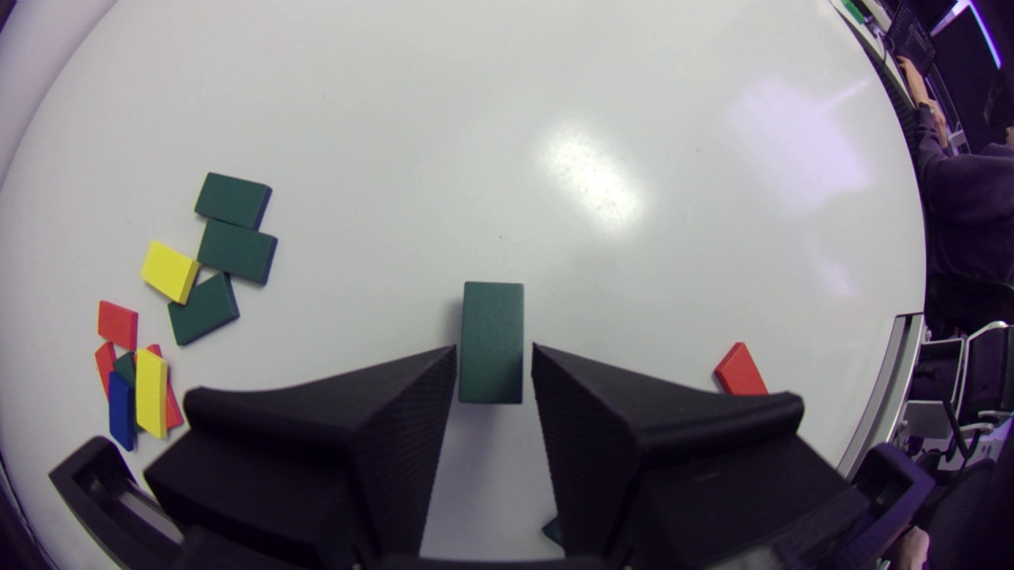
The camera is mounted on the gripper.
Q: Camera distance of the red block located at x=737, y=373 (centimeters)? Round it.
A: around 14 cm
